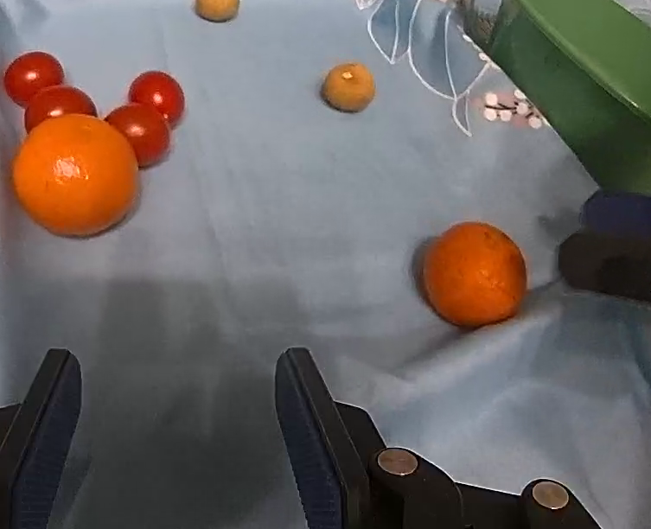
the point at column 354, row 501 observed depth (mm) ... 77
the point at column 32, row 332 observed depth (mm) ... 144
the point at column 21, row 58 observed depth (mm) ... 200
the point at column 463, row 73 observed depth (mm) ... 301
